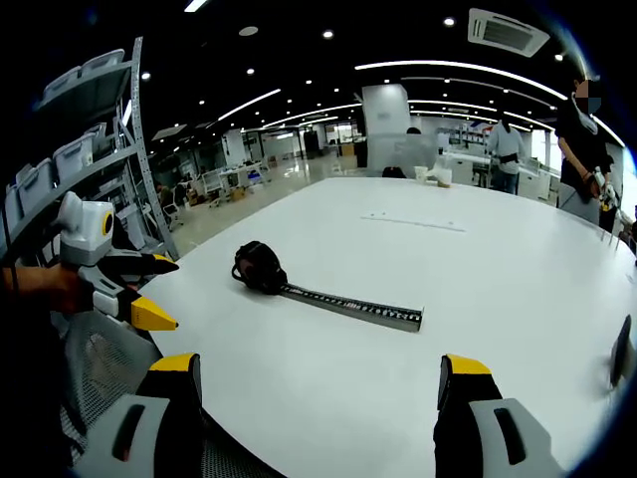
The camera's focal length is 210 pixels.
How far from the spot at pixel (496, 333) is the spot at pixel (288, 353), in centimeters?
Around 28.8 cm.
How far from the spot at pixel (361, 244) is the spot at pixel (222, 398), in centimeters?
Around 39.2 cm.
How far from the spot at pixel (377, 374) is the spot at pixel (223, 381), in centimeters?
Around 19.0 cm.
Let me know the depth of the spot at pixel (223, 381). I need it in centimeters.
21.1 cm.
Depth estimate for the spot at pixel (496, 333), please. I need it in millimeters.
Looks like 202 mm.
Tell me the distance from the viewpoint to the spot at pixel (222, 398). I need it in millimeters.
Close to 190 mm.
